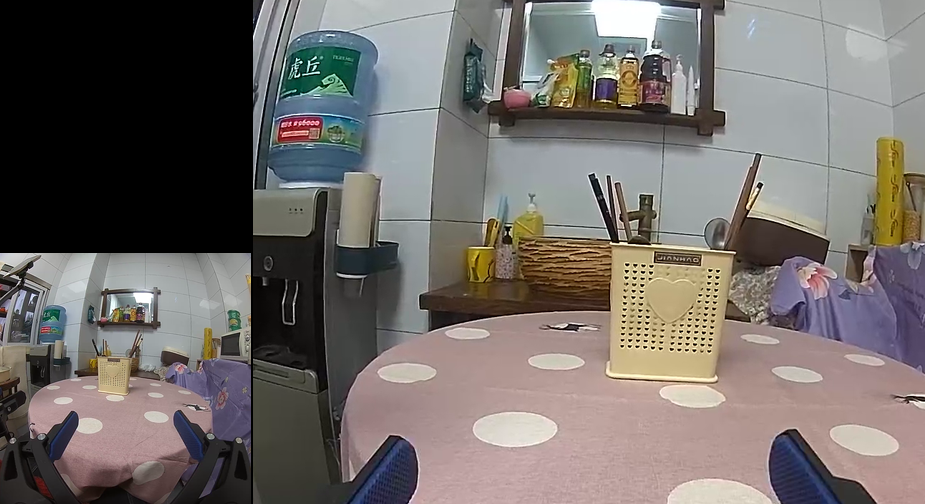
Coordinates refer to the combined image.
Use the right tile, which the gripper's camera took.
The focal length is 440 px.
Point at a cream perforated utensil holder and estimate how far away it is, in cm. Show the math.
Location: (669, 311)
Opposite edges: (611, 309), (724, 316)
Apparent span = sqrt((724 - 611)^2 + (316 - 309)^2) = 113 px
True span: about 13.0 cm
Depth = focal length * true span / apparent span = 440 * 13.0 / 113 = 50.6 cm
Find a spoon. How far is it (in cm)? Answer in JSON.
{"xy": [718, 230], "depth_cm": 50.5}
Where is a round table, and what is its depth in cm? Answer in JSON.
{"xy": [636, 475], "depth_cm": 29.4}
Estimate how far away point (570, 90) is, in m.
1.256
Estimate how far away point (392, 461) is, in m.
0.094
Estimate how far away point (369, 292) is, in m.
1.045
